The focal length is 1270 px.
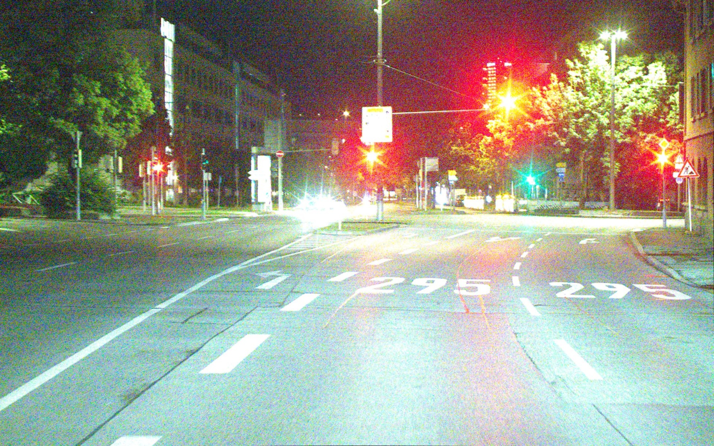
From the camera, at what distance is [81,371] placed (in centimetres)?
1089

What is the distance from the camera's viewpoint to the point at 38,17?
69447mm

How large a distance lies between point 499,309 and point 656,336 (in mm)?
3711

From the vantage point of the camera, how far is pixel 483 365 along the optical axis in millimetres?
11909

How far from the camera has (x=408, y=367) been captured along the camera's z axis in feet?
38.1

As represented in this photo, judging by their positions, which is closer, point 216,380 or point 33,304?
point 216,380

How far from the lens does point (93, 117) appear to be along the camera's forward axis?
2525 inches

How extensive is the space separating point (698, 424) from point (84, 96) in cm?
5720

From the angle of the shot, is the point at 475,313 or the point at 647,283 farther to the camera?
the point at 647,283

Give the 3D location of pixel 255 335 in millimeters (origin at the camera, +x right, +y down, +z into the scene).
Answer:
(-1084, 1263, 13902)

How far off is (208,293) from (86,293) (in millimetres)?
1815

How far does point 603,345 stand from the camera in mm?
13561

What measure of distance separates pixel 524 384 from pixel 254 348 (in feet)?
10.5

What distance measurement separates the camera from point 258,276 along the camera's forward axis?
23.1 m

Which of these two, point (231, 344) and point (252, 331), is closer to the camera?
point (231, 344)

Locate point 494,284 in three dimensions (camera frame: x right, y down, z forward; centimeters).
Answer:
(249, 117, 2271)

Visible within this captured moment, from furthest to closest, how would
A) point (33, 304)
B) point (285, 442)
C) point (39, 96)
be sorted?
point (39, 96) → point (33, 304) → point (285, 442)

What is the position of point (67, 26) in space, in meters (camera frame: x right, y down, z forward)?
(-14.29, -9.51, 63.51)

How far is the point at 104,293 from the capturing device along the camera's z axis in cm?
1896

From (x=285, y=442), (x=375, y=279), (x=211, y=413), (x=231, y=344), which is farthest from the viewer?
(x=375, y=279)

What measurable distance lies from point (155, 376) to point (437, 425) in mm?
3131

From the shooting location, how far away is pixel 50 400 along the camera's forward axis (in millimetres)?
9439

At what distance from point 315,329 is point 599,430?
6.31 m
